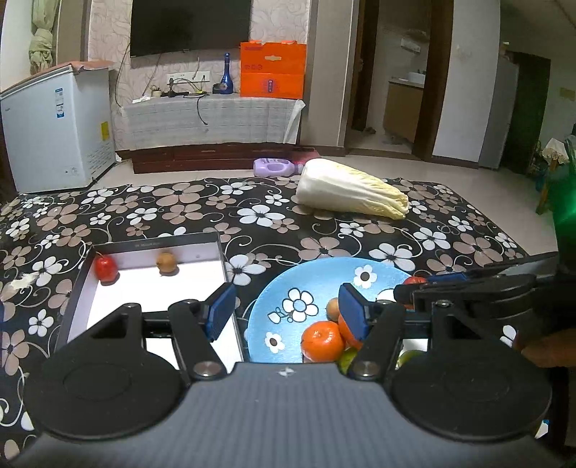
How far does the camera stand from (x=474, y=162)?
8.433 feet

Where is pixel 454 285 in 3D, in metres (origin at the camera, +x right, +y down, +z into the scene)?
(0.105, 0.037, 0.143)

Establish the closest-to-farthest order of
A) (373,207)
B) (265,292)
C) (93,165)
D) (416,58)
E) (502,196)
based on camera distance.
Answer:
(265,292) < (373,207) < (93,165) < (502,196) < (416,58)

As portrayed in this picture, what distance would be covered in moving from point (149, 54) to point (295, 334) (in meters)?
2.182

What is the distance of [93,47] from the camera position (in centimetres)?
138.4

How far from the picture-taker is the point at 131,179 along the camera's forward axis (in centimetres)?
163.4

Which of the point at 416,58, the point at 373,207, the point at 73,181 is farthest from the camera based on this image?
the point at 416,58

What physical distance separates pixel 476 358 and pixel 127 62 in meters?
2.397

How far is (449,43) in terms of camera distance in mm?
1773

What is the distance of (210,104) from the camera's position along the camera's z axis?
1526mm

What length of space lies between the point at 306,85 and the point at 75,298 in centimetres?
210.4

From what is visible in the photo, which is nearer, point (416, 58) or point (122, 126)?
point (122, 126)

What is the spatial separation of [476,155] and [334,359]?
3318 millimetres

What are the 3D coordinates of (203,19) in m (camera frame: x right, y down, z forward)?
(-0.615, -1.522, 1.477)

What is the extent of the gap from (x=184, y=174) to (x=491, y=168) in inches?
140.56

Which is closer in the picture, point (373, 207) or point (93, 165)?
point (373, 207)

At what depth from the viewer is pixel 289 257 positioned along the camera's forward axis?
0.359 m

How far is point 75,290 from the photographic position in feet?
0.711

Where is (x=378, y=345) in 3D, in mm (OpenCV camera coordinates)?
(26, 35, 70)

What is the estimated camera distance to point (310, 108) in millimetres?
2024

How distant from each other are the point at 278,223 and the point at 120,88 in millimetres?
2123

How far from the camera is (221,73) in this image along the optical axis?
1.774 meters

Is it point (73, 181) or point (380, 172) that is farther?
point (380, 172)
